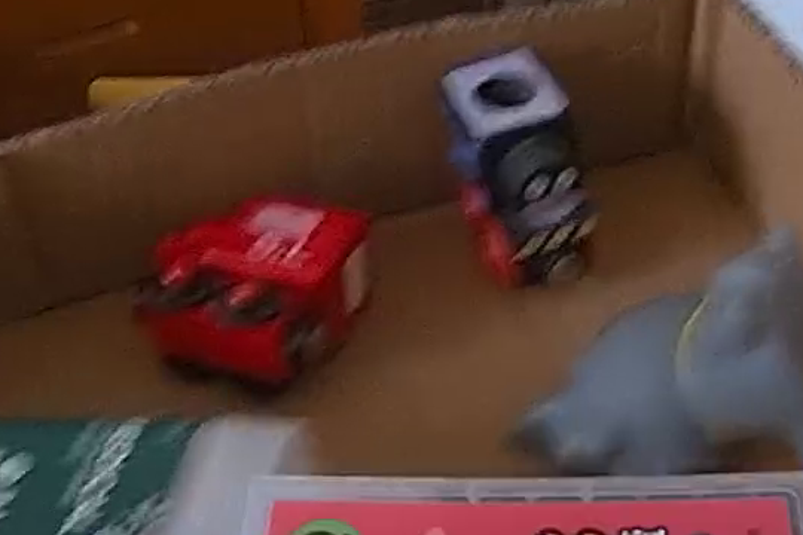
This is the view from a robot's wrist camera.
To centre the grey toy animal in the frame, would a right or left pan of the camera help?
A) left B) right
Answer: B)
Would the red toy truck be in the half of this photo touching the neighbouring image if the neighbour went on the right?
A) no B) yes
Answer: A)
In the camera's view, which way would the grey toy animal need to slide to line up with the red toy truck: right or left?
A) left B) right
Answer: A)
Suppose the image were accidentally flipped horizontally. Would the white jar then show up to the left or right of the blue toy train?
A) left B) right
Answer: B)
Between the claim that the blue toy train is further left than the white jar and the claim that the white jar is further left than the blue toy train, which is correct, the first claim or the second claim?
A) the second claim B) the first claim
Answer: A)
